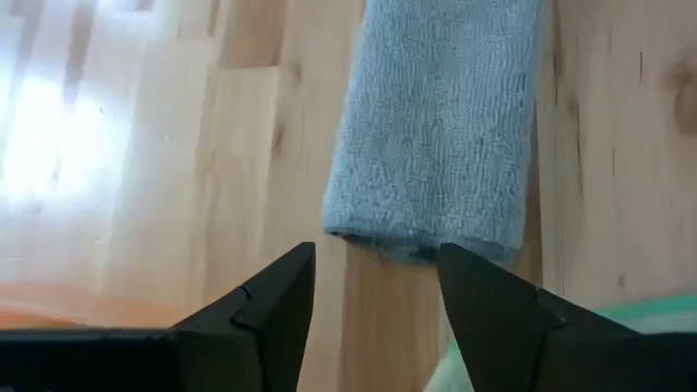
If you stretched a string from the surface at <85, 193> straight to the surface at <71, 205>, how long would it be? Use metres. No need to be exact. 0.01 meters
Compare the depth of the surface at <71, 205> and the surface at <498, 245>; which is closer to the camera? the surface at <498, 245>
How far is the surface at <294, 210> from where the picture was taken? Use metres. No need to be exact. 0.18 meters
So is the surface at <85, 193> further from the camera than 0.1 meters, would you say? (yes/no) yes
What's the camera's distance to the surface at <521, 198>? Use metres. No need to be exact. 0.14 meters
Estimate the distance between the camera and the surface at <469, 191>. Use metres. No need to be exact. 0.14 meters
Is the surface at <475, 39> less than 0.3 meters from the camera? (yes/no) yes
